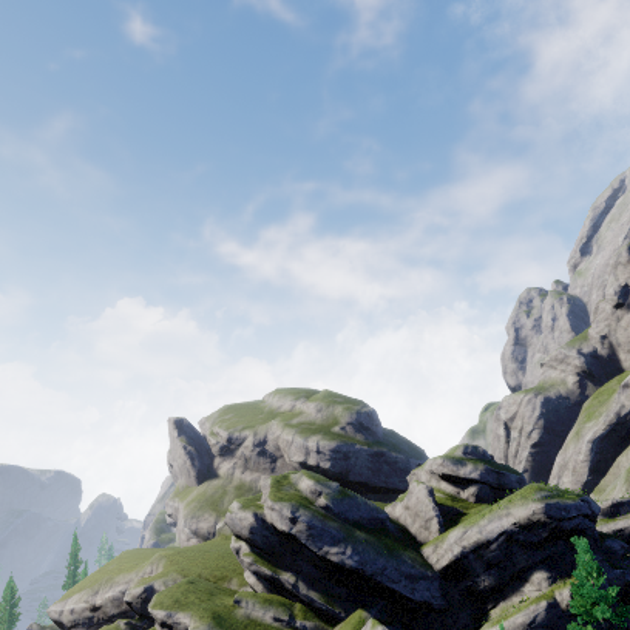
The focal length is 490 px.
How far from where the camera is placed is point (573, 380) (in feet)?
253

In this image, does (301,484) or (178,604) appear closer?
(178,604)

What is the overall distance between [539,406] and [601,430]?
32.3 feet

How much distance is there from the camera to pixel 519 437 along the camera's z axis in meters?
74.5

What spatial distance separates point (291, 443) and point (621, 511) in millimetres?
37683

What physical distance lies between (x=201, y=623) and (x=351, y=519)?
13787 mm

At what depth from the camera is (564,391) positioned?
75.7 meters

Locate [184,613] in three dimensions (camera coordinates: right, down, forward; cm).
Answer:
(-1010, 2311, 3538)

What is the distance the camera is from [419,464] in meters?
71.3

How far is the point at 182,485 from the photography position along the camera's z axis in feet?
248

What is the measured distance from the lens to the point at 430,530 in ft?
131

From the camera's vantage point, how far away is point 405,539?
39602mm

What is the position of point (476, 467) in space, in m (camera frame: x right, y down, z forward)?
(14.29, 14.02, 45.08)

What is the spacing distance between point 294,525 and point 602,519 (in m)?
24.4

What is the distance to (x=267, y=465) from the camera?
6898cm

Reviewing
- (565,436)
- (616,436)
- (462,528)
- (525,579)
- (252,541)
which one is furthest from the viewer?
(565,436)

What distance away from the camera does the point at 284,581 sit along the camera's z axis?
124ft

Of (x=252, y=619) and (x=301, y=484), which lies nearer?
(x=252, y=619)

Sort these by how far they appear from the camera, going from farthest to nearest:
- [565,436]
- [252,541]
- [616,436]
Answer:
[565,436] → [616,436] → [252,541]

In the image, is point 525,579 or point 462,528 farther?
point 462,528

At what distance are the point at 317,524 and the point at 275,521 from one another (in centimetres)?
357

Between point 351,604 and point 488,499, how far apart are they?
51.1 ft

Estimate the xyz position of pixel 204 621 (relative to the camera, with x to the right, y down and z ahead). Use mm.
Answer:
(-8327, 23068, 34512)
